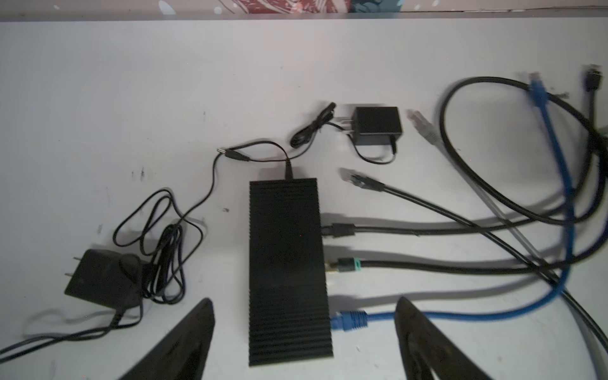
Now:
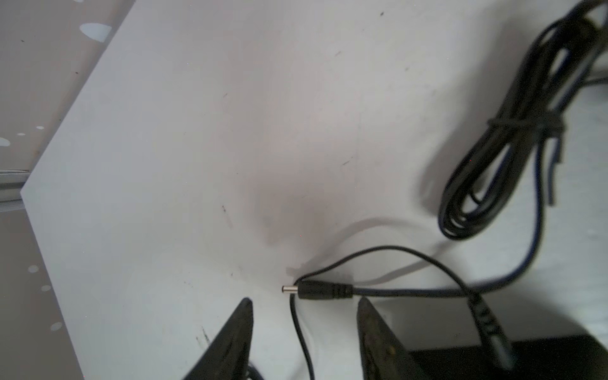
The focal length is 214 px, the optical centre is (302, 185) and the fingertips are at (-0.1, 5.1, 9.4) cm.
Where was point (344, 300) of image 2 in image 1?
[244, 162]
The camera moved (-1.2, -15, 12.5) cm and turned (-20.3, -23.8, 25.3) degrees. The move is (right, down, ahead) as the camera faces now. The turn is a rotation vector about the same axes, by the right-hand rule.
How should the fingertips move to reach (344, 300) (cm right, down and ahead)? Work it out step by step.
Match in image 1: (244, 162)
Lens distortion: small
With the camera's turn undone = (244, 162) rotated by (20.3, 23.8, -25.3) degrees = (309, 92)
Parallax in y = 92 - 300 = -208 px
Pixels from centre = 92 - 185 = -93 px
Depth = (focal length * move down - pixels from centre * move ahead) / parallax = (214 * (-15) - (-93) * 12.5) / (-208) = (-3210 - (-1162.5)) / (-208) = -2047.5 / (-208) = 9.8 cm
Right of the camera: about 1.9 cm
Down from the camera: about 5.0 cm
Offset = (right, down, depth) - fingertips = (1.9, 5.0, 9.8) - (-0.1, 5.1, 9.4) = (2.0, -0.1, 0.4) cm
Between the fingers? maybe
